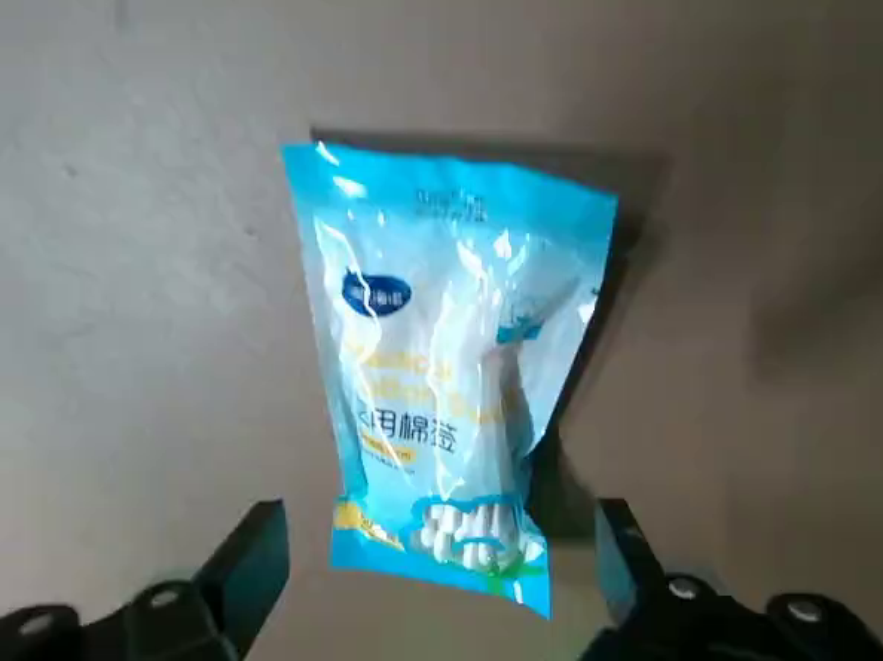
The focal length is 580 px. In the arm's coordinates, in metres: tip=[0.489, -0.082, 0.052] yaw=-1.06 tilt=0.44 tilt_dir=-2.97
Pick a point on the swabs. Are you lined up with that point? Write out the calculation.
Swabs: pixel (448, 363)
Spot straight below the gripper: (468, 420)
Error right in the image: about -0.007 m
Error up in the image: about 0.020 m
Image right, in the arm's axes = (cos(yaw), sin(yaw)) = (cos(-1.06), sin(-1.06)) = (0.489, -0.872)
Image up, in the arm's axes = (-sin(yaw), cos(yaw)) = (0.872, 0.489)
Move = error right * image right + error up * image up = -0.007 * (0.489, -0.872) + 0.020 * (0.872, 0.489) = (0.014, 0.016) m
Target = tip + move = (0.489, -0.082) + (0.014, 0.016) = (0.503, -0.066) m
Length of the move = sqrt(0.014^2 + 0.016^2) = 0.021 m
Lined up (within 0.02 m)? 0.021 >= 0.02, so no
